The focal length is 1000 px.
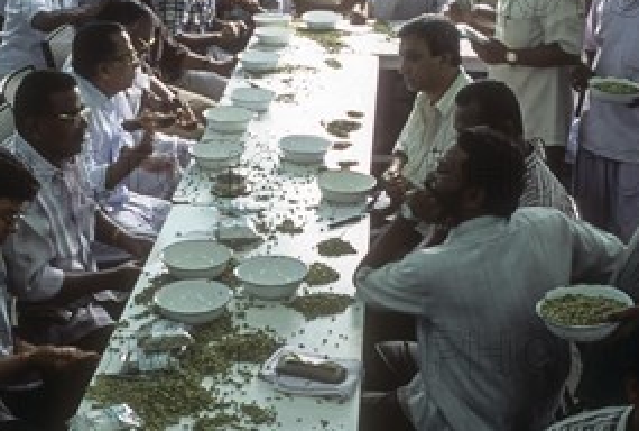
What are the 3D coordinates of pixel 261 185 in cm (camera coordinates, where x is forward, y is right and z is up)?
(419, -25, 13)

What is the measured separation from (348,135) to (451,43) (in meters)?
0.70

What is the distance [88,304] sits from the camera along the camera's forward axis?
375cm

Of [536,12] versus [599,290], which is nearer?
[599,290]

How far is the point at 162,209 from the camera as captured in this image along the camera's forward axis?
4.68 m

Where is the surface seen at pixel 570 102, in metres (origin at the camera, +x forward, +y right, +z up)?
(5.44, 1.30, 0.59)

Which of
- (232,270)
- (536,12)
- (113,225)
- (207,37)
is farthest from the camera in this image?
(207,37)

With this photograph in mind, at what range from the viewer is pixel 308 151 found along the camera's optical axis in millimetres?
4387

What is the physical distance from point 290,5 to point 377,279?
5056 mm

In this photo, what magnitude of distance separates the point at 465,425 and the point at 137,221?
209cm

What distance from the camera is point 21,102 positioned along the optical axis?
11.9 feet

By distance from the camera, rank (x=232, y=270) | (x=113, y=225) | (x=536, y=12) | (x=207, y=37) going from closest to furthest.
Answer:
(x=232, y=270) < (x=113, y=225) < (x=536, y=12) < (x=207, y=37)

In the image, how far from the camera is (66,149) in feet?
12.1

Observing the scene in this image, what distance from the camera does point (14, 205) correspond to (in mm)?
2906

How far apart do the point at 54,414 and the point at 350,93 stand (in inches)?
106

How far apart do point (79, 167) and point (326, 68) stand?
2227 millimetres

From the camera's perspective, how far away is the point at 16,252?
349 centimetres

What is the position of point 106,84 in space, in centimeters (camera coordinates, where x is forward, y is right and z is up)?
(453, -98, 61)

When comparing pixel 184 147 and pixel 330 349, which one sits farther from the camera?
pixel 184 147

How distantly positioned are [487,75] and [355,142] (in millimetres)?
1691

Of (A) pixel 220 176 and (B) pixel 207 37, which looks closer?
(A) pixel 220 176

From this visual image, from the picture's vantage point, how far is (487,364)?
291 centimetres

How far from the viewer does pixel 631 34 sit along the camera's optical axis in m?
5.15
